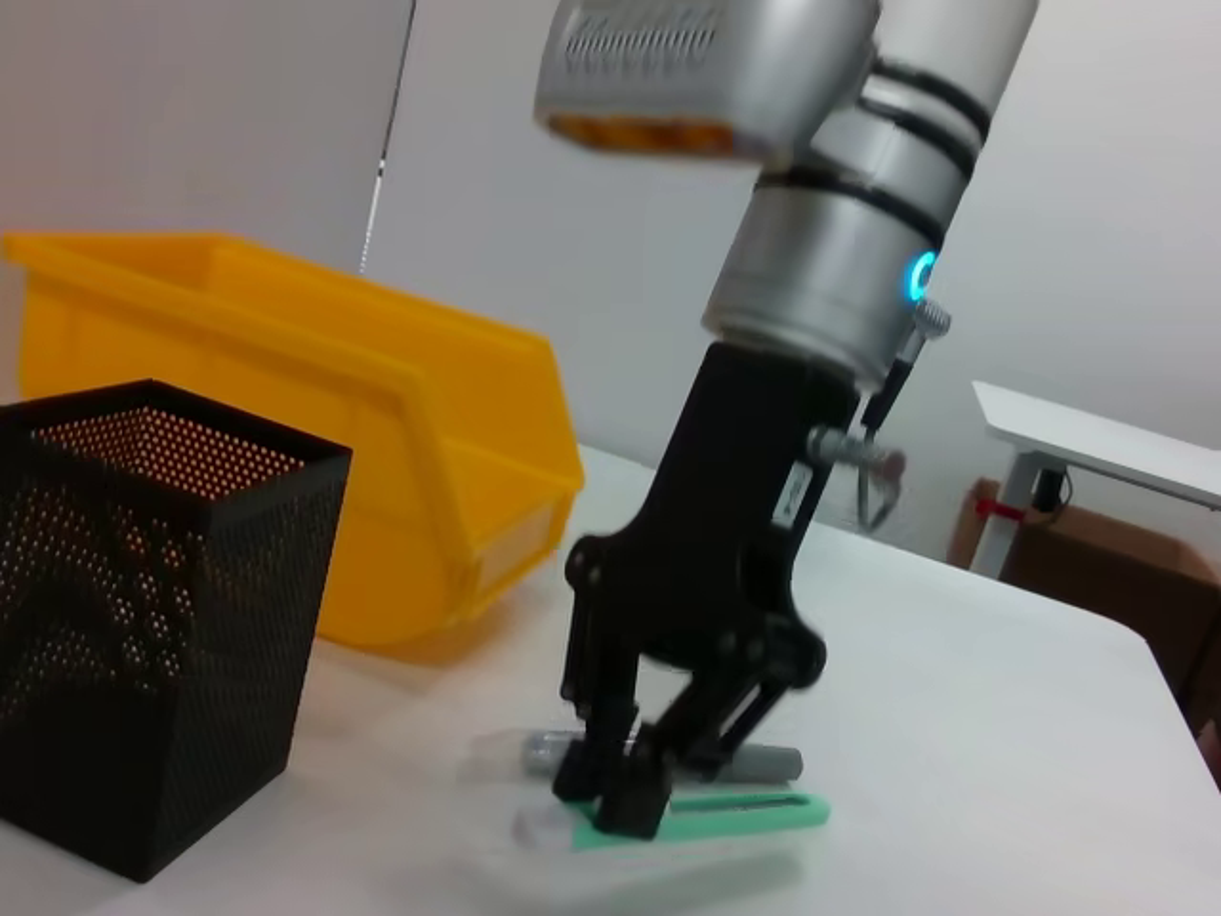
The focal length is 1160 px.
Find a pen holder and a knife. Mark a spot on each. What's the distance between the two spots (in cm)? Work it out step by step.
Pen holder: pixel (155, 611), depth ≈ 28.7 cm
Knife: pixel (748, 815), depth ≈ 38.5 cm
Gap across the image ≈ 17.7 cm
Depth gap = 38.5 − 28.7 = 9.8 cm
Total distance = √(gap across the image² + depth gap²) = √(17.7² + 9.8²) = 20.2 cm
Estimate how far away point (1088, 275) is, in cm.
246.0
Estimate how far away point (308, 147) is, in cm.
73.7
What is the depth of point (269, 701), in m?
0.340
